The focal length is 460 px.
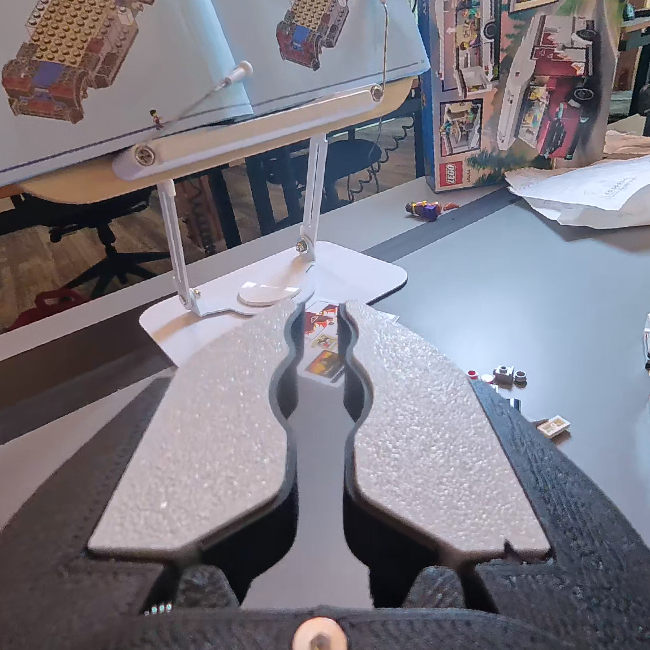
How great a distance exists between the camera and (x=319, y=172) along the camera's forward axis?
42.0 centimetres

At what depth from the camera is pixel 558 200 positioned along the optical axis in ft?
1.580

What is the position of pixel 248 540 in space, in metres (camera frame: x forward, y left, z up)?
(0.067, 0.012, -0.033)

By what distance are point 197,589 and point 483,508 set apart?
43 millimetres

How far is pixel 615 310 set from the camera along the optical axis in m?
0.339

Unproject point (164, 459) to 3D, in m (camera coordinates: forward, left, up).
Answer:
(0.076, 0.027, -0.023)

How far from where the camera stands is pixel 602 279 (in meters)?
0.379

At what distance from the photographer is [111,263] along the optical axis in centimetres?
223.5

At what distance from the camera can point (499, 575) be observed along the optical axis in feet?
0.197

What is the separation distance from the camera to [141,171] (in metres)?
0.275

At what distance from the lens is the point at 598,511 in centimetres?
6.9

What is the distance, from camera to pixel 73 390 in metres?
0.357

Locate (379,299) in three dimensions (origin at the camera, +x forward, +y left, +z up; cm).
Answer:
(40.9, -4.8, 2.1)
